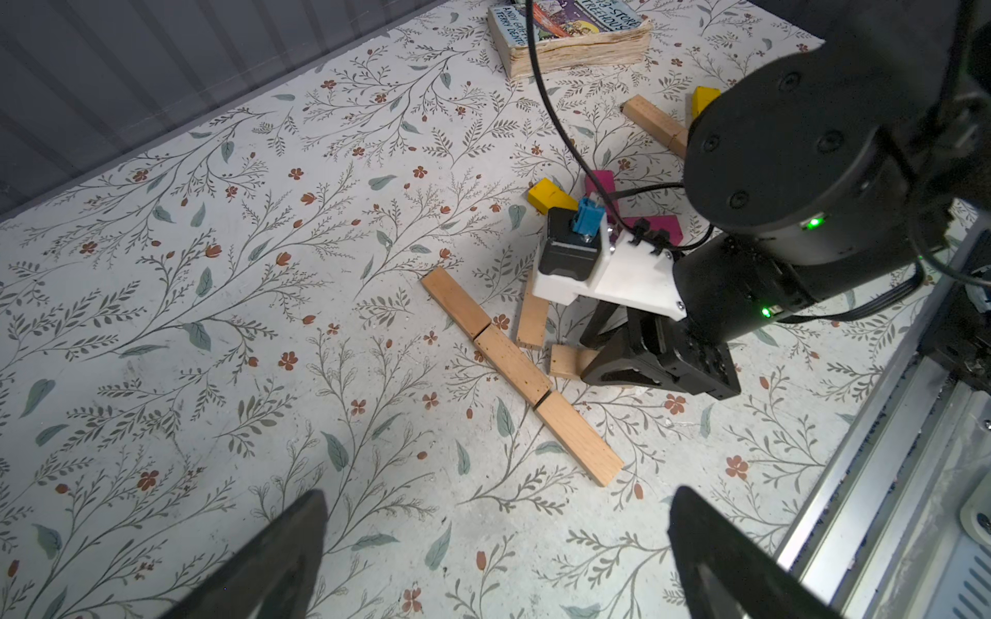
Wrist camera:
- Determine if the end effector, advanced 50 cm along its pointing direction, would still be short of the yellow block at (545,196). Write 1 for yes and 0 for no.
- 0
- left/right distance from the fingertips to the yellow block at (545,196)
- Looks like 5.4 cm right.
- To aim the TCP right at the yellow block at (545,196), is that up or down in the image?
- Up.
